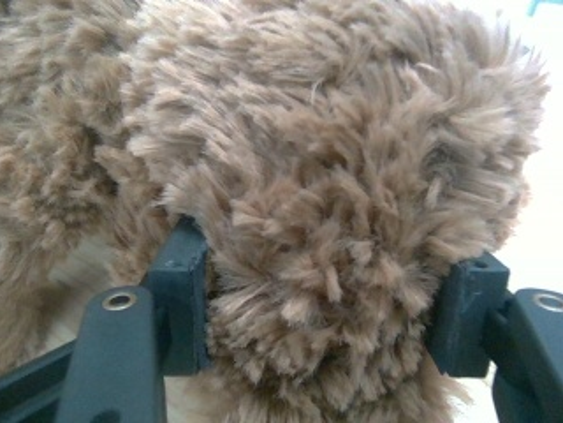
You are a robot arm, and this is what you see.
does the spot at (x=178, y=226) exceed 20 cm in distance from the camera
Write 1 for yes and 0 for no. 0
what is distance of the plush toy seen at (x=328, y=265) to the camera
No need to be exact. Roughly 7 cm.
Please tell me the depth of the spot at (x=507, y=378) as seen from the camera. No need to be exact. The depth is 7 cm.
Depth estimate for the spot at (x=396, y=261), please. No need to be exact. The camera is 7 cm from the spot at (x=396, y=261).
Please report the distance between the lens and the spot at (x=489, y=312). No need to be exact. That's 7 cm.
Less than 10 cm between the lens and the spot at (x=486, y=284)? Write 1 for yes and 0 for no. 1
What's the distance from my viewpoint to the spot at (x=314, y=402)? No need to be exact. About 8 cm from the camera.
